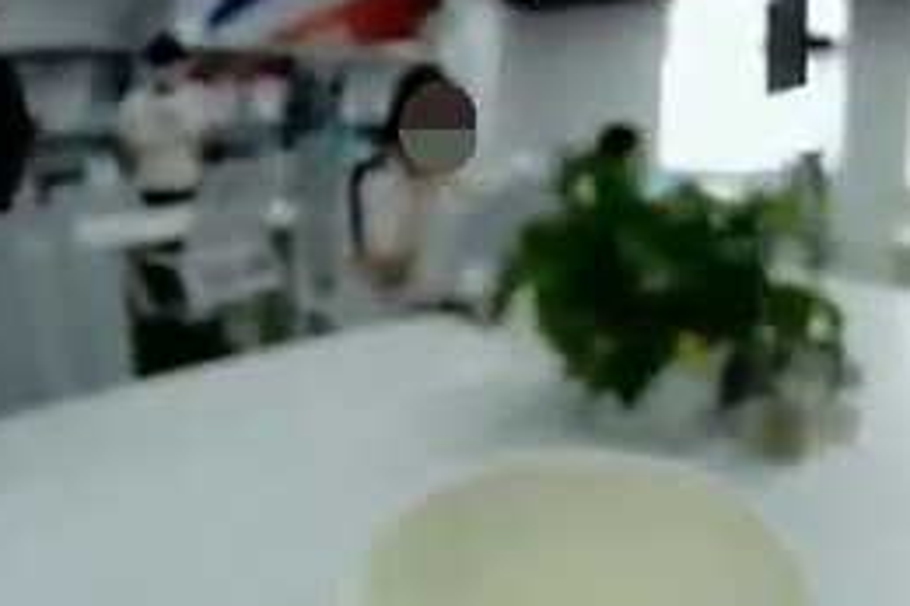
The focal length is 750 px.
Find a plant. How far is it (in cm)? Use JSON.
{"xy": [635, 274], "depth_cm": 70.5}
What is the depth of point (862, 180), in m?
5.18
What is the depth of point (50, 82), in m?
3.74
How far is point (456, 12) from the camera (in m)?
6.23
